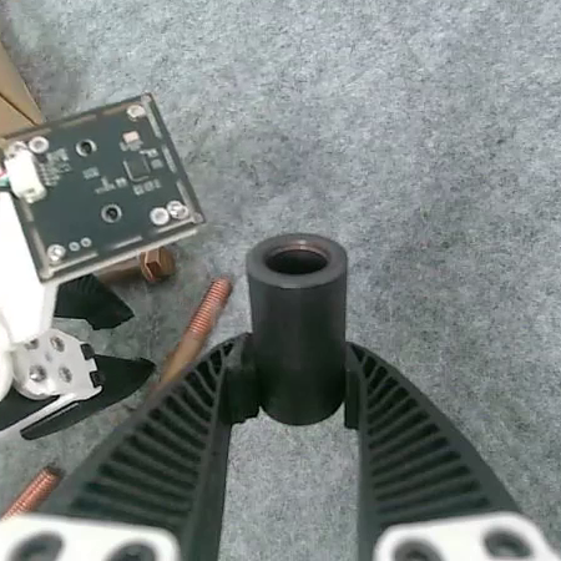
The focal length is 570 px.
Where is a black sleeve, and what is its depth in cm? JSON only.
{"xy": [296, 318], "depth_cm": 11.0}
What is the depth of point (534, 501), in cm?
19.6
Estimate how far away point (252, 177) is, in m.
0.273
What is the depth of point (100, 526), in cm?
7.2
